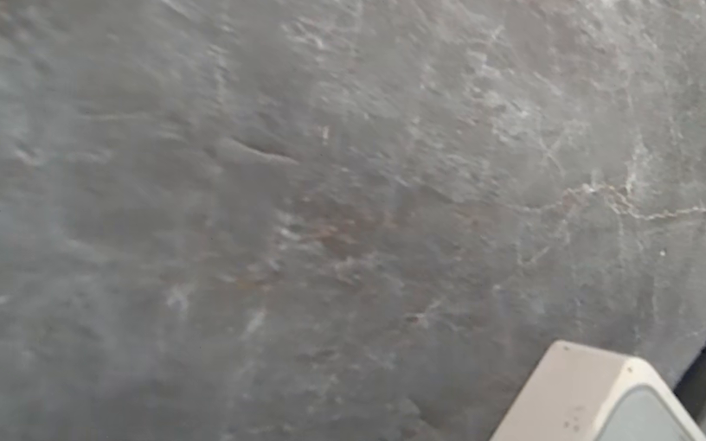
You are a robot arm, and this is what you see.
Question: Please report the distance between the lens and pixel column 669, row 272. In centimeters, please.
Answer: Roughly 13.7 cm from the viewpoint.

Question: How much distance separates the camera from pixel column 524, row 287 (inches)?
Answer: The depth is 4.8 in.

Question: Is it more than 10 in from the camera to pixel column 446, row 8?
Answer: No

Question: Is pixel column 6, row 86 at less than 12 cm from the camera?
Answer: Yes

